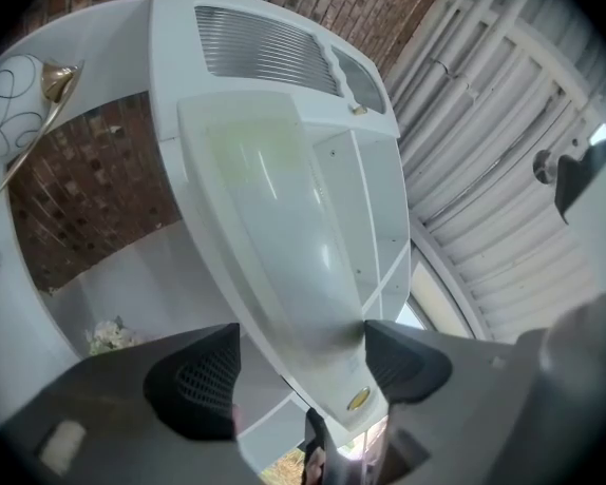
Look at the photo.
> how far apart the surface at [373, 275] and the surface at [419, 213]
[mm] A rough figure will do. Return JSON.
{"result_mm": 1359}
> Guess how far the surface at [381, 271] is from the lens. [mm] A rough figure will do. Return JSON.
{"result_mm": 442}
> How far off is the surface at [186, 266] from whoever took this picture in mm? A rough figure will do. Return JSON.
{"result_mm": 625}
